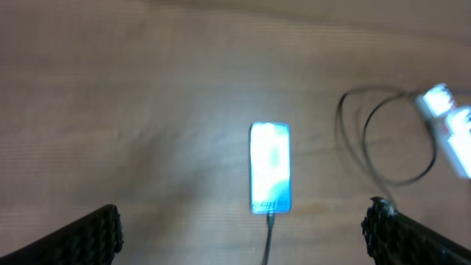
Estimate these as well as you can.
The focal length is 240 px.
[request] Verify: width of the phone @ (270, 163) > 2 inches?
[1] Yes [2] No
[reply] 1
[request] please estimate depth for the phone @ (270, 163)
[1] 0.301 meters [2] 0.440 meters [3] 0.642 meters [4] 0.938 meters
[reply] 2
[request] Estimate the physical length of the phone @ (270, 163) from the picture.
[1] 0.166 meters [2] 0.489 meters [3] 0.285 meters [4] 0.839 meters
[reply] 1
